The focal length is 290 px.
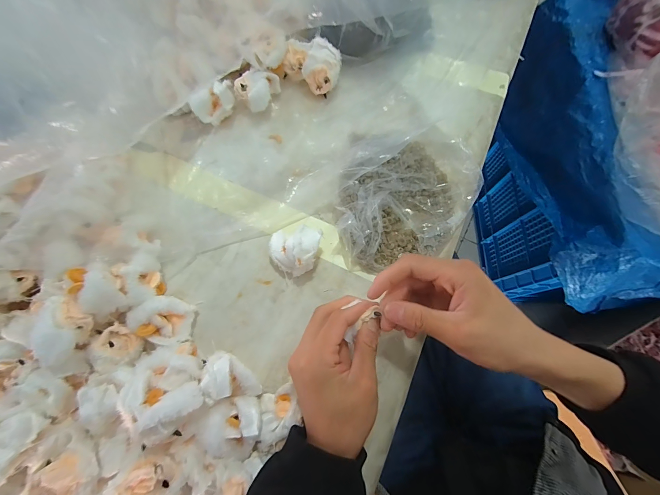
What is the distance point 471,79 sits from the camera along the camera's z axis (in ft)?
1.337

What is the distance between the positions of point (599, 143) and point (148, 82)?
32.31 inches

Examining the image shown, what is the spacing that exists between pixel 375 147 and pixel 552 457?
0.443 meters

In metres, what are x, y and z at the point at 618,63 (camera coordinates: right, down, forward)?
(0.620, -0.396, 0.613)

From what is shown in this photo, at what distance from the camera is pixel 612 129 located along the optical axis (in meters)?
0.575

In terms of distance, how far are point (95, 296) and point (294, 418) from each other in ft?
0.728

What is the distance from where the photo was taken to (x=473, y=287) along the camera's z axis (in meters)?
0.223

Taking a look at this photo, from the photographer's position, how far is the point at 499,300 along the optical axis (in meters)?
0.222

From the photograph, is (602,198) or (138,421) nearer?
(138,421)

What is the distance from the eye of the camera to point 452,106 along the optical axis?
396mm

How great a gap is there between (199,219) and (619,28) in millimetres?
934

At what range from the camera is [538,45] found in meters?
0.745

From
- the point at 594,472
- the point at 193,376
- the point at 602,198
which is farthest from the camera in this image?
the point at 602,198

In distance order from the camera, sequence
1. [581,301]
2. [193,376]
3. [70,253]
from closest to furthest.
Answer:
[193,376] → [70,253] → [581,301]

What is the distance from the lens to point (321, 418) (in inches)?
8.82

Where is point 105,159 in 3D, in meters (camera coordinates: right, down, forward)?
(-0.261, -0.102, 0.331)

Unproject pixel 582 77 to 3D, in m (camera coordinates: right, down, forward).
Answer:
(0.558, -0.376, 0.632)

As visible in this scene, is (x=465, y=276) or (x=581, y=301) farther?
(x=581, y=301)

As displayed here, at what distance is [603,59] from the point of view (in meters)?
0.633

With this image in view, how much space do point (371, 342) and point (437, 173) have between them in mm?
231

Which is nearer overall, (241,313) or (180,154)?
(241,313)

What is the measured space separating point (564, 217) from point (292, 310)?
697mm

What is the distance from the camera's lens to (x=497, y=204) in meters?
0.951
